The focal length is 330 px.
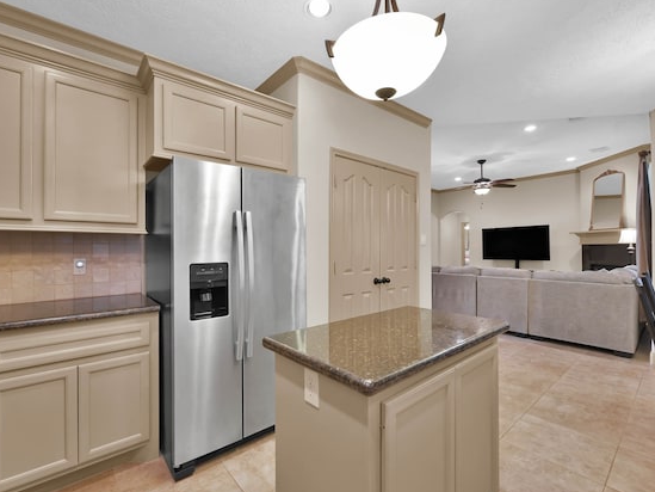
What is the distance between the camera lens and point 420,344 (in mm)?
1210

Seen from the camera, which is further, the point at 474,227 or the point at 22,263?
the point at 474,227

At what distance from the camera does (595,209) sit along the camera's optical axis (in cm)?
645

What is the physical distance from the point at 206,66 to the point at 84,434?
2555mm

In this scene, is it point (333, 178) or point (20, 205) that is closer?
point (20, 205)

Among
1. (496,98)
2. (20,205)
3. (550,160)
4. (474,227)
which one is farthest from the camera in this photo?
(474,227)

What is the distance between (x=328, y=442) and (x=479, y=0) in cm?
237

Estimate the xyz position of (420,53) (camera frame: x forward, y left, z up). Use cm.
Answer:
(119, -33, 69)

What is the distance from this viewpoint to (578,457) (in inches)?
79.8

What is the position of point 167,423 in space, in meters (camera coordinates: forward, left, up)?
(1.81, 0.92, -1.02)

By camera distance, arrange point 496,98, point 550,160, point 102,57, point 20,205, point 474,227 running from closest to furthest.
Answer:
point 20,205 < point 102,57 < point 496,98 < point 550,160 < point 474,227

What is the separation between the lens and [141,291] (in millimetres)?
2346

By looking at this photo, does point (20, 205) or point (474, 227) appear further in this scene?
point (474, 227)

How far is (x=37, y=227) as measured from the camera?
1.73 metres

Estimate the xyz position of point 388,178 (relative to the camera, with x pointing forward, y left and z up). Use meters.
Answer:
(3.19, -0.58, 0.65)

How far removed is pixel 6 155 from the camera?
1.65 m

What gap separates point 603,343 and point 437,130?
10.5 ft

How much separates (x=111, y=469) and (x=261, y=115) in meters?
2.41

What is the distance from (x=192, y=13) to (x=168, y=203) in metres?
1.17

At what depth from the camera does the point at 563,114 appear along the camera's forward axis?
3589mm

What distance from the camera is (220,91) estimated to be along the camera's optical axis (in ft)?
6.94

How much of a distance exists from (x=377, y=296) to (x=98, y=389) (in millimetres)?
2189

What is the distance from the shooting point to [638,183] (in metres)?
4.80
